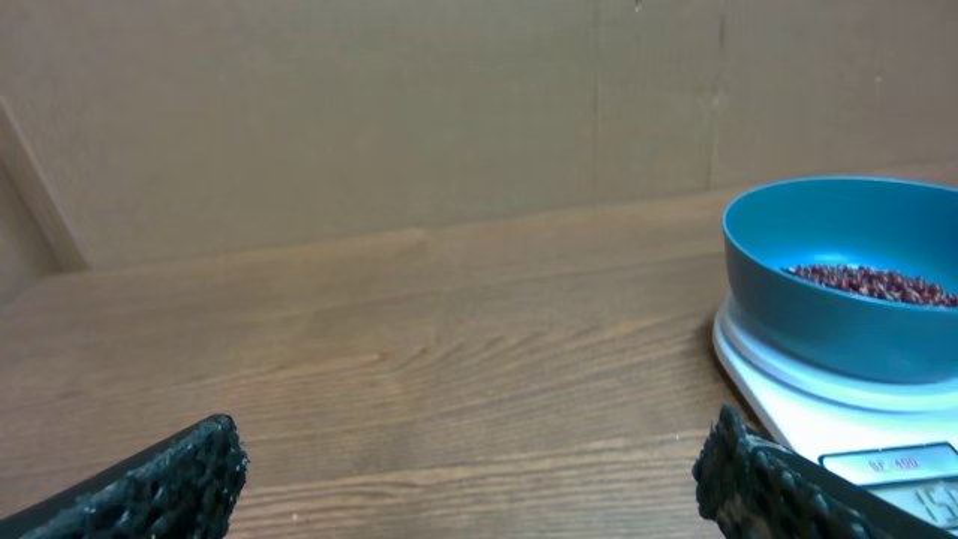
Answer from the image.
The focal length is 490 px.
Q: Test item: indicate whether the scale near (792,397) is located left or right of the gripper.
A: right
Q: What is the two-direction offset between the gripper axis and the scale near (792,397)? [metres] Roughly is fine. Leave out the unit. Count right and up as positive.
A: [0.18, -0.12]
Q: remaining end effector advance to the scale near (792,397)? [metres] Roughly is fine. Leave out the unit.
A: 0.15
